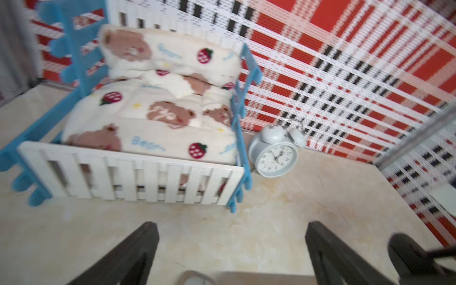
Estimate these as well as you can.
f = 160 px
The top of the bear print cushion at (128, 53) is 194 millimeters above the table.
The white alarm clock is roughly 120 millimeters across.
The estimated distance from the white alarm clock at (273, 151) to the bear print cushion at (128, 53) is 353 millimeters.
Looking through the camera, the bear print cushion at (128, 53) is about 312 millimeters away.
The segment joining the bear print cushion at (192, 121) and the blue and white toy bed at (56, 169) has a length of 197 millimeters.
